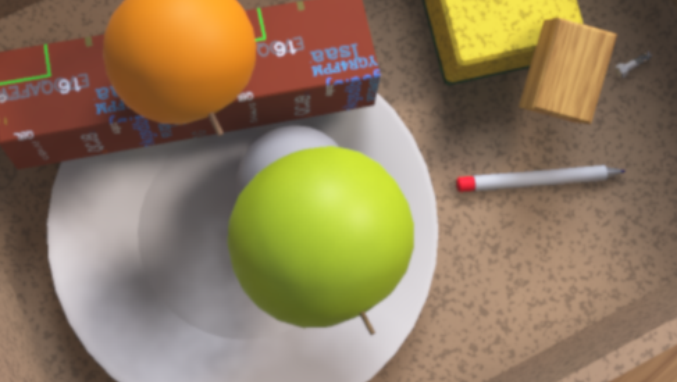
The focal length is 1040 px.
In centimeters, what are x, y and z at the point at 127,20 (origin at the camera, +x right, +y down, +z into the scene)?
(-8.6, -6.9, 42.0)

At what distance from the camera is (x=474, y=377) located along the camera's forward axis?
0.529 meters

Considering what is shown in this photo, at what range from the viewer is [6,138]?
46.4cm

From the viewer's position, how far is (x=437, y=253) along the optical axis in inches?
21.19

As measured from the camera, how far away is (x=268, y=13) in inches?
19.27

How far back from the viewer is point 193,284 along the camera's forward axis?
521 millimetres

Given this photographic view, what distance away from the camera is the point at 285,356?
1.687 ft

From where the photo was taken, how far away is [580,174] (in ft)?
1.784

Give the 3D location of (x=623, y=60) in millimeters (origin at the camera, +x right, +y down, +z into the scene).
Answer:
(154, -70, 565)

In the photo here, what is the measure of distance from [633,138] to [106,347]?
29.4 cm

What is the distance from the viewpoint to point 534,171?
54.4 centimetres
